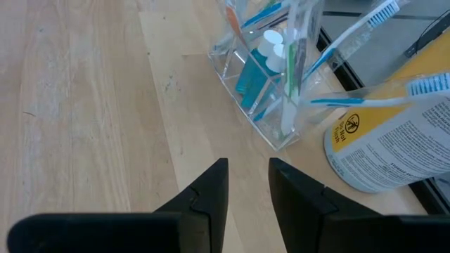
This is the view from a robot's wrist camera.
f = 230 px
Which side of the toothbrush located at (x=424, y=88), right or left, should a spoon go if it must sit between the toothbrush located at (x=424, y=88) and the blue bottle located at (x=272, y=38) in the picture? Answer: left
When shrinking the frame from the right edge only, which survives the crop longest, the toothbrush located at (x=424, y=88) or the blue bottle located at (x=272, y=38)? Answer: the blue bottle
